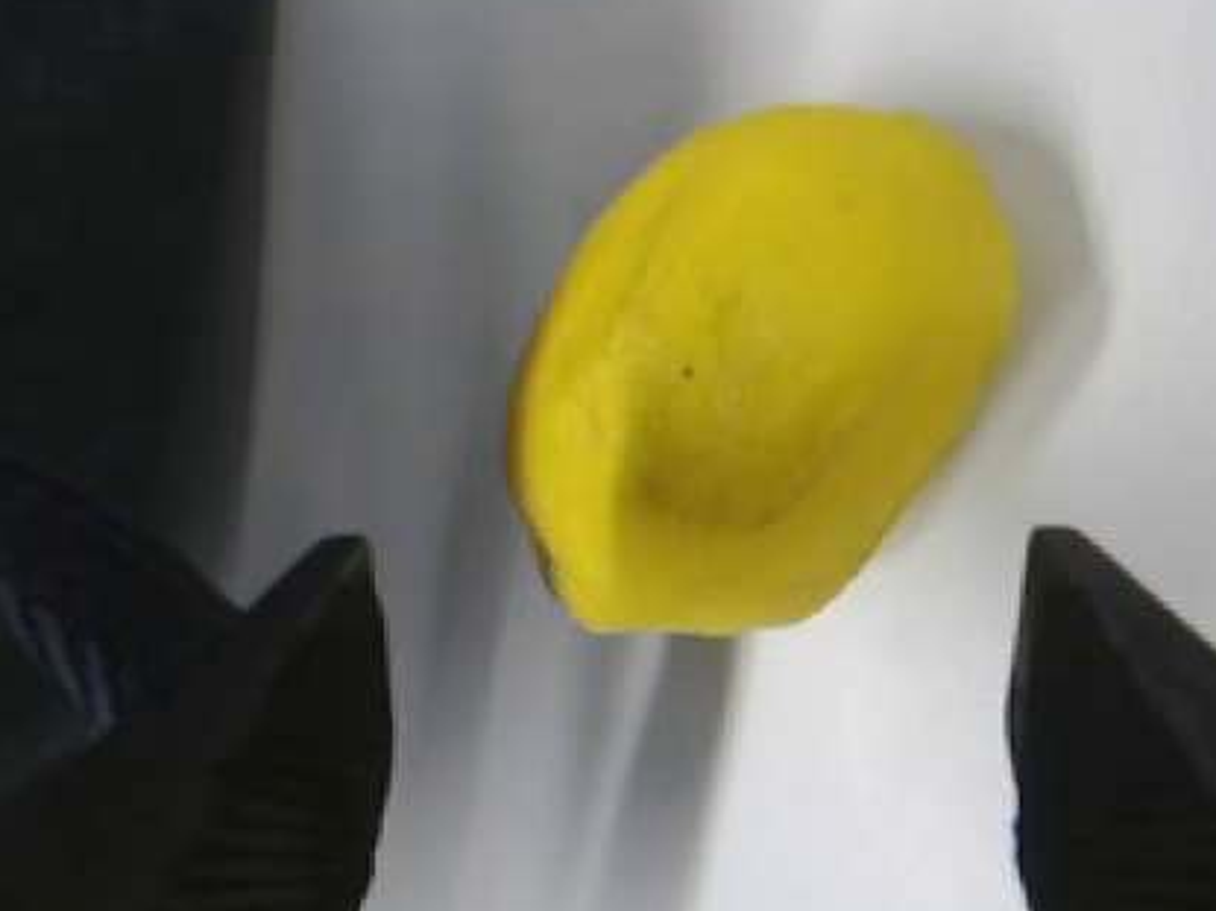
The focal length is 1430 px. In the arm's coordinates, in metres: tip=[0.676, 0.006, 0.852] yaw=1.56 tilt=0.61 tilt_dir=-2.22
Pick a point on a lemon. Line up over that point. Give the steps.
Lemon: at (763, 367)
Where the gripper would land: (841, 547)
Error right in the picture ≈ -0.003 m
Error up in the picture ≈ 0.020 m
Picture right, in the arm's axes = (cos(yaw), sin(yaw)) = (cos(1.56), sin(1.56)) = (0.011, 1.000)
Picture up, in the arm's axes = (-sin(yaw), cos(yaw)) = (-1.000, 0.011)
Move = error right * picture right + error up * picture up = -0.003 * (0.011, 1.000) + 0.020 * (-1.000, 0.011) = (-0.020, -0.003) m
Target = tip + move = (0.676, 0.006) + (-0.020, -0.003) = (0.656, 0.003) m
Length of the move = sqrt((-0.020)^2 + (-0.003)^2) = 0.02022 m
Lined up before the move (within 0.02 m)? 0.02022 >= 0.02, so no
